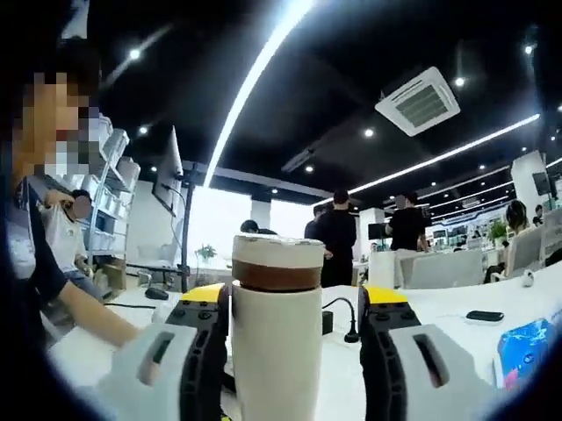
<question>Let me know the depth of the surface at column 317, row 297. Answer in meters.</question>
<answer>0.102</answer>
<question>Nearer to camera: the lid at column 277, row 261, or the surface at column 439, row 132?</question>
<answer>lid at column 277, row 261</answer>
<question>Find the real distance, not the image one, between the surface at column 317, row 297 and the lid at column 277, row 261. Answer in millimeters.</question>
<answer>35</answer>
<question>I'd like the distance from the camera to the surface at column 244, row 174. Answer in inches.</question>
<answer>158.7</answer>
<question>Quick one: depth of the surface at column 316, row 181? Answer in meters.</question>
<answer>4.487</answer>
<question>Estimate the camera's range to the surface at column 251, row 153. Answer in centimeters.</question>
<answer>345.5</answer>
